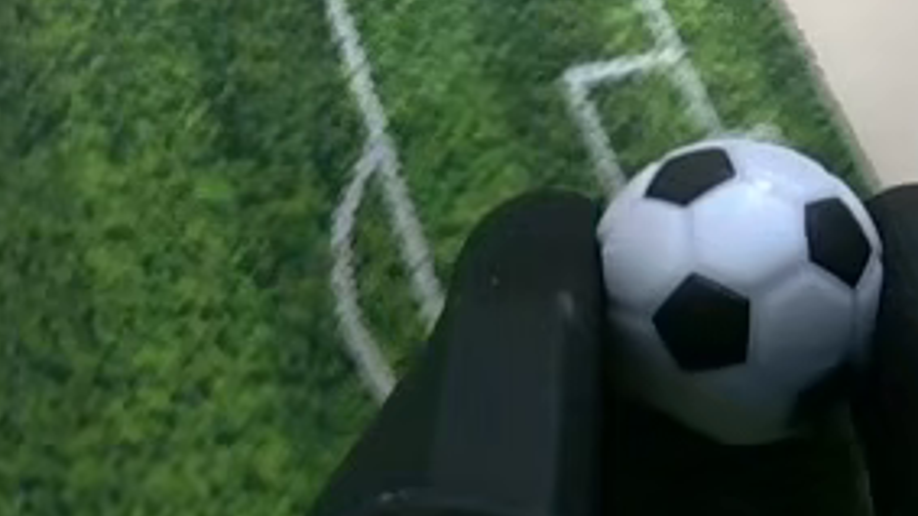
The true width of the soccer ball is 2.0cm.
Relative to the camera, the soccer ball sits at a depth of 8.3cm.
